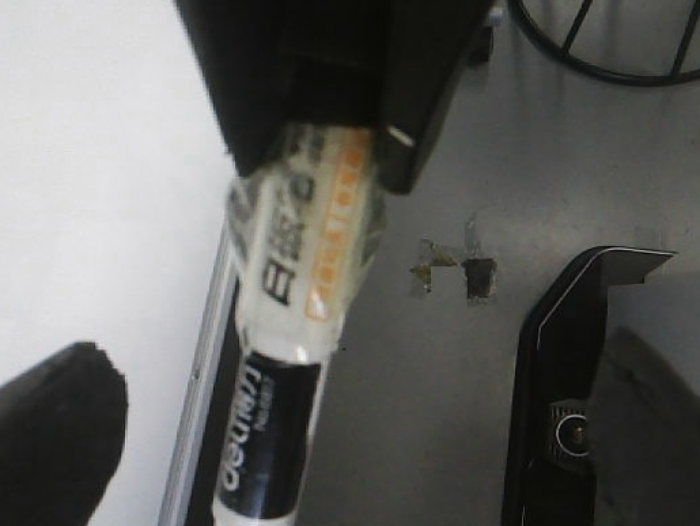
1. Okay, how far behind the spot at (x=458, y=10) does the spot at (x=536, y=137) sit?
approx. 96.3 centimetres
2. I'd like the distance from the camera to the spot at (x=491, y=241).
approx. 101.8 centimetres
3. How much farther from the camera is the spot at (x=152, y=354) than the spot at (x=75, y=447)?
approx. 29.3 centimetres
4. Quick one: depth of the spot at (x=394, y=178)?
approx. 10.1 centimetres
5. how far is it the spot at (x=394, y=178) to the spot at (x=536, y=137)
approx. 99.5 centimetres
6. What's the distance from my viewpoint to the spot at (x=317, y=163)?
approx. 9.9 centimetres
